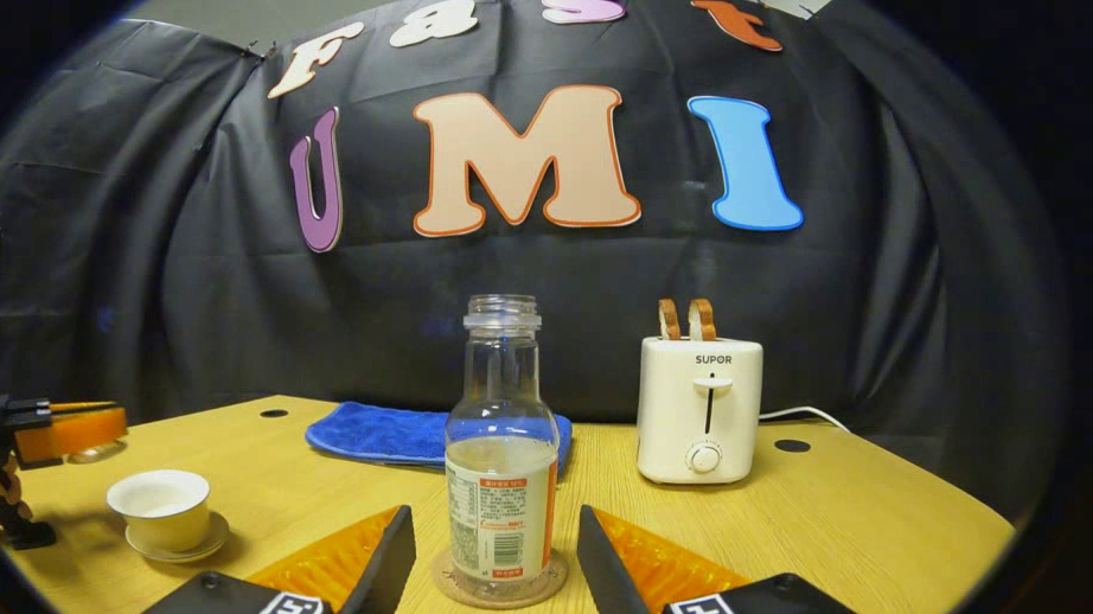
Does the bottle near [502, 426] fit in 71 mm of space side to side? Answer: yes
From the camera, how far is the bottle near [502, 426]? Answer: 6.9 in
